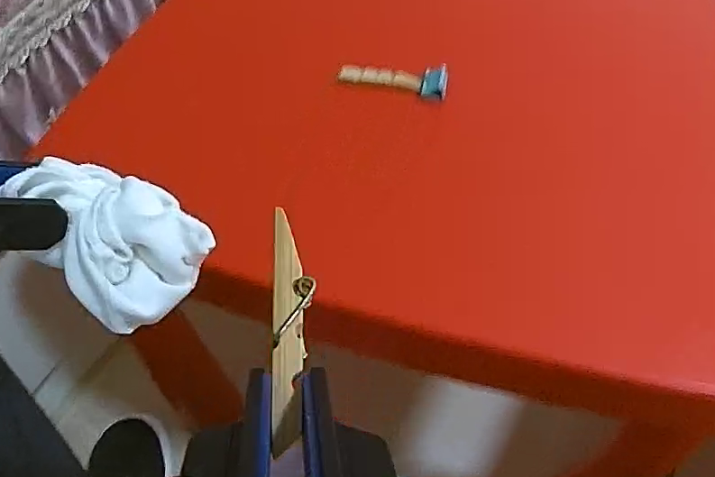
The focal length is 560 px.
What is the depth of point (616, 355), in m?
0.22
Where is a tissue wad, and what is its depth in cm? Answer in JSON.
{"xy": [135, 248], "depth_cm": 16.4}
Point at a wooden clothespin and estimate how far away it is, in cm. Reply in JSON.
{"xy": [284, 299], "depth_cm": 12.5}
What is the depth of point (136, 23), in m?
0.56
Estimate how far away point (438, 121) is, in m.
0.33
